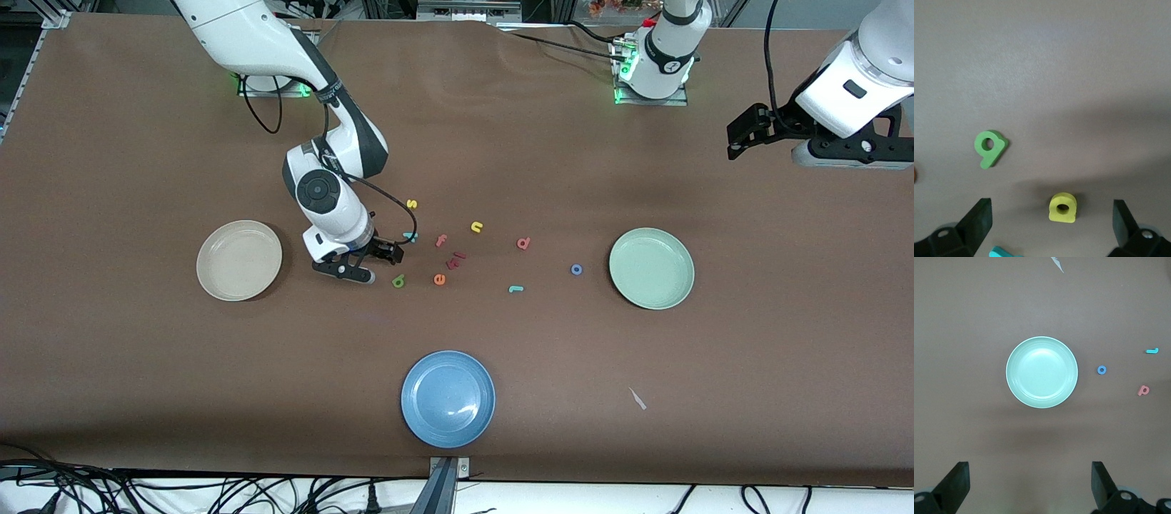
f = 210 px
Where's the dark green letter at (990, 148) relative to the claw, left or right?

Left

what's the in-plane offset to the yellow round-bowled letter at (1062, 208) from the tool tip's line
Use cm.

Right: 0.6 centimeters, then down: 1.6 centimeters

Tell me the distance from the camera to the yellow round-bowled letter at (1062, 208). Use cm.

Approximately 19.1 centimeters

